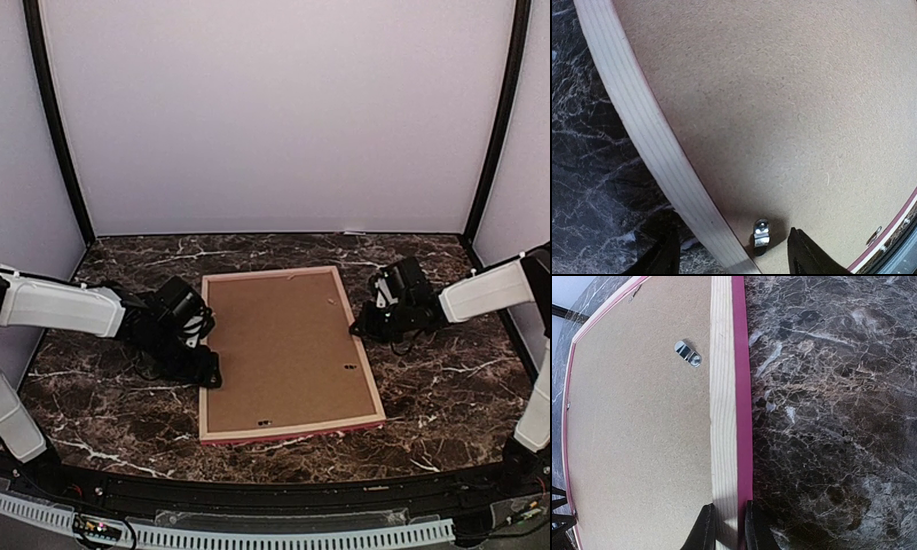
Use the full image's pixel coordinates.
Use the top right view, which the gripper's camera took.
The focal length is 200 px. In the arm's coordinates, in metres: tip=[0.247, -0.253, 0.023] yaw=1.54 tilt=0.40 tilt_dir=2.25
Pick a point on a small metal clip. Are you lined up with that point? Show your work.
Small metal clip: pixel (761, 233)
Where the gripper would land: (734, 241)
Offset right in the image ≈ 0.016 m
Offset up in the image ≈ 0.000 m
Image right, in the arm's axes = (cos(yaw), sin(yaw)) = (cos(1.54), sin(1.54)) = (0.031, 1.000)
Image up, in the arm's axes = (-sin(yaw), cos(yaw)) = (-1.000, 0.031)
Move = offset right × image right + offset up × image up = 0.016 × (0.031, 1.000) + 0.000 × (-1.000, 0.031) = (0.000, 0.016) m
New position = tip + move = (0.247, -0.253) + (0.000, 0.016) = (0.247, -0.237) m
Length of the move = √(0.000² + 0.016²) = 0.016 m
Lined up (within 0.02 m)? 0.016 < 0.02, so yes
